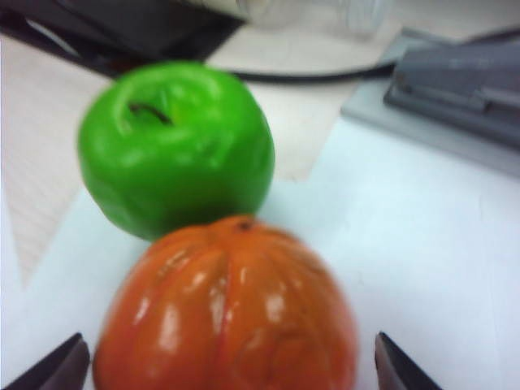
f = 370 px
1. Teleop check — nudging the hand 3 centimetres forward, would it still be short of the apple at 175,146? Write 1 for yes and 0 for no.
1
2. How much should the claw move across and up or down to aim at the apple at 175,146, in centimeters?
2.4 centimetres left and 2.7 centimetres up should do it.
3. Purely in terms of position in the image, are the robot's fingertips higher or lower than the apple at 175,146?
In the image, the robot's fingertips appear lower than the apple at 175,146.
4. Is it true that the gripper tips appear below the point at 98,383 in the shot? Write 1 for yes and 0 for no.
0.
